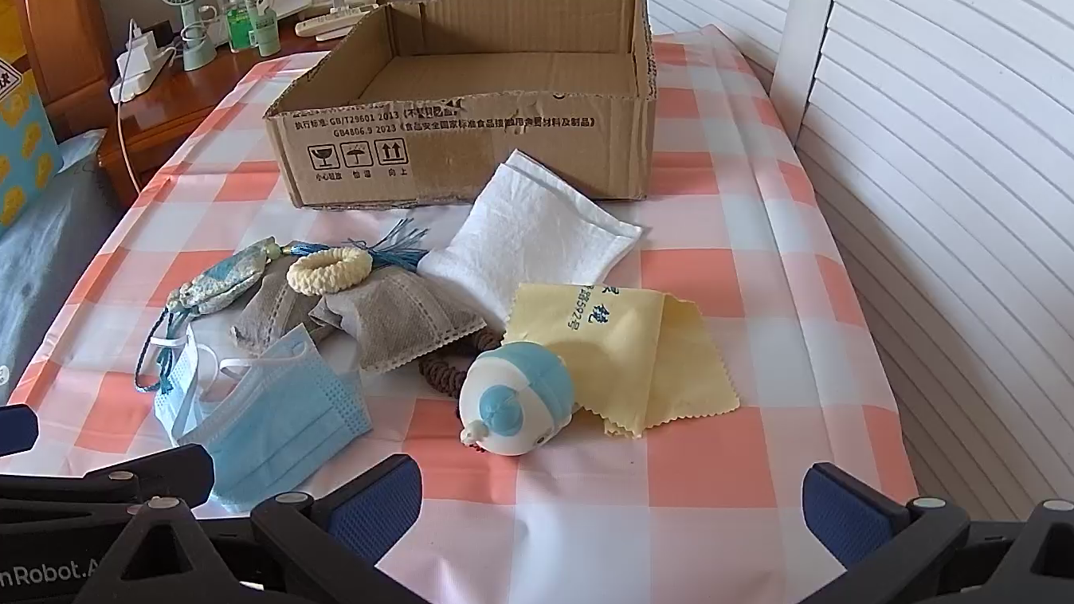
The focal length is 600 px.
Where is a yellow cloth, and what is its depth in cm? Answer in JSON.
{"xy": [640, 357], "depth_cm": 26.8}
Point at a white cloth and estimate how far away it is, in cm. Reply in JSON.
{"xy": [530, 227], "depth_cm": 33.9}
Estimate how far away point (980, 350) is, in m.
0.395
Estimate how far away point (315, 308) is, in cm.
29.4
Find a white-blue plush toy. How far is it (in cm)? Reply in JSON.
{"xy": [516, 393], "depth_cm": 23.1}
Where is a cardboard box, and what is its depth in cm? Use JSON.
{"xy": [574, 105], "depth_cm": 33.0}
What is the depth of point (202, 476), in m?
0.140
